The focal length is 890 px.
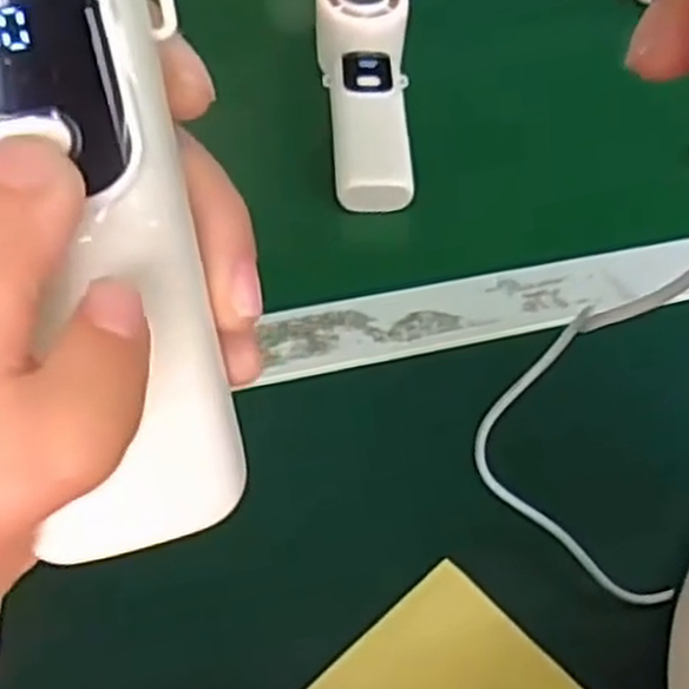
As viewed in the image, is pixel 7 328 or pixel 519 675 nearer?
pixel 7 328

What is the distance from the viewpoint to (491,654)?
0.337 metres

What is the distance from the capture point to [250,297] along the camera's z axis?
164mm

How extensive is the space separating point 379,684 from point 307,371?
0.156 metres

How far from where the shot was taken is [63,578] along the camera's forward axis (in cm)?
45.2

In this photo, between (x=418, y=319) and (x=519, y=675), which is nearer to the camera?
(x=519, y=675)

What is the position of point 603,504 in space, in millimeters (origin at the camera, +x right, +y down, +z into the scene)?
(107, 66, 361)

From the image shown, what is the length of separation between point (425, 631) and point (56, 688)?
202 millimetres

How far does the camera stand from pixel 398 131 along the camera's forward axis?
1.673ft

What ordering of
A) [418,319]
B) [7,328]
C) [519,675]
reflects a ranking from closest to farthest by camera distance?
1. [7,328]
2. [519,675]
3. [418,319]

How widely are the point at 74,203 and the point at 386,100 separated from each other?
410mm

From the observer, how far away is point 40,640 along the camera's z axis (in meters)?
0.444

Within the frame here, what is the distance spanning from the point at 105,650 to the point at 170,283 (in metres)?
0.356

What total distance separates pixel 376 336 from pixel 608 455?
0.446ft

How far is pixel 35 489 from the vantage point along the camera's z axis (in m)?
0.115

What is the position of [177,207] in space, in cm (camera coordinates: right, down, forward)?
(-2.7, -2.3, 15.1)

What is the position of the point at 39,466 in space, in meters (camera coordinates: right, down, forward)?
(-0.037, 0.015, 0.114)

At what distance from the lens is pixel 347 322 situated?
17.77 inches

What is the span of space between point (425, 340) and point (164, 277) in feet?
1.004

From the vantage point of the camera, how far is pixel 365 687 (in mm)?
334

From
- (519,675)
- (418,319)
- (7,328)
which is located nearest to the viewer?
(7,328)

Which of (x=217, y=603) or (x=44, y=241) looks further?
(x=217, y=603)

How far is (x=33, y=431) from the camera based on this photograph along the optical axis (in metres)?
0.114
